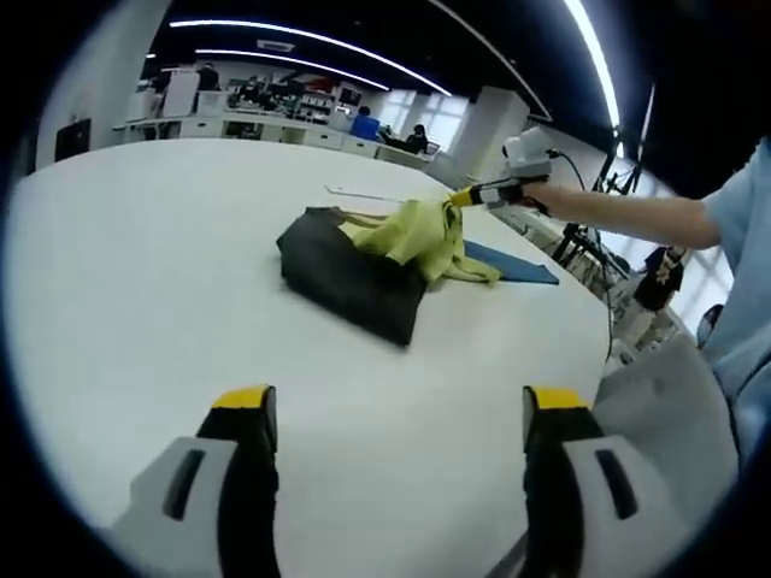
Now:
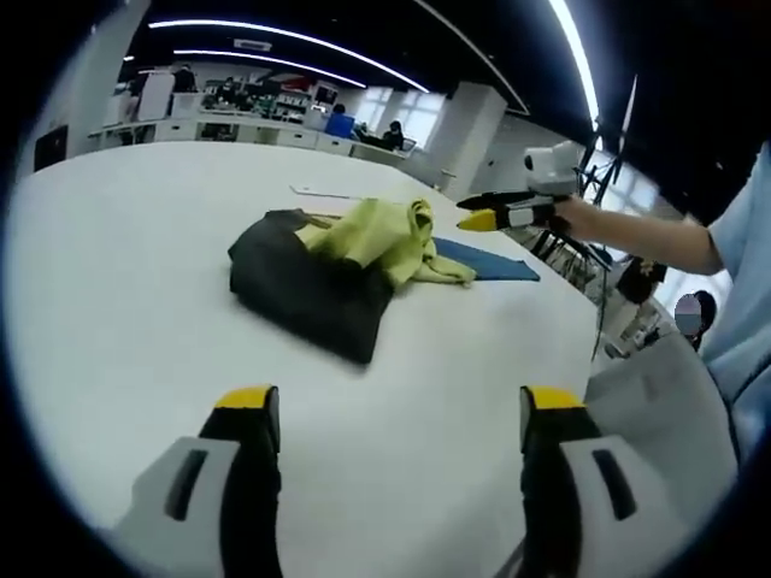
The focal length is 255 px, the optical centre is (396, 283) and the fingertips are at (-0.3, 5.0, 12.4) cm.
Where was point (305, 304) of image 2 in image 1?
[353, 294]
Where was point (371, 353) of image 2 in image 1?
[410, 339]
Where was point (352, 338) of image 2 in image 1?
[395, 326]
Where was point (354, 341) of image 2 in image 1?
[396, 328]
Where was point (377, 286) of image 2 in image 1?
[415, 281]
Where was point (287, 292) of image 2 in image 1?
[337, 282]
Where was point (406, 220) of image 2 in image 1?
[441, 224]
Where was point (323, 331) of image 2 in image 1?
[370, 318]
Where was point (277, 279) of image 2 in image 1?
[328, 271]
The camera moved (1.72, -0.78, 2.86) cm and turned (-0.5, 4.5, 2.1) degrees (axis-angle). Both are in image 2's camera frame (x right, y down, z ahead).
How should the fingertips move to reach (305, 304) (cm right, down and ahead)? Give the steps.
In image 1: (353, 294)
Lens distortion: too large to triangulate
Depth by eye: about 19.2 cm
Right of the camera: about -7.2 cm
Down from the camera: about 1.6 cm
Offset = (right, down, depth) - fingertips = (-7.2, 1.6, 19.2) - (-0.3, 5.0, 12.4) = (-6.9, -3.4, 6.8) cm
Would the fingertips close on that exact spot? no
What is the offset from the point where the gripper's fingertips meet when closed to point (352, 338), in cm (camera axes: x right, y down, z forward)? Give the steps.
In image 1: (395, 326)
Lens distortion: too large to triangulate
Depth by eye: about 19.1 cm
Right of the camera = (x - centre x) * depth / focal length = (352 - 396) * 19.1 / 255 = -3.3 cm
Down from the camera = (y - centre y) * depth / focal length = (338 - 283) * 19.1 / 255 = 4.1 cm
Offset = (right, down, depth) - fingertips = (-3.3, 4.1, 19.1) - (-0.3, 5.0, 12.4) = (-3.0, -0.9, 6.7) cm
Would the fingertips close on that exact spot? no
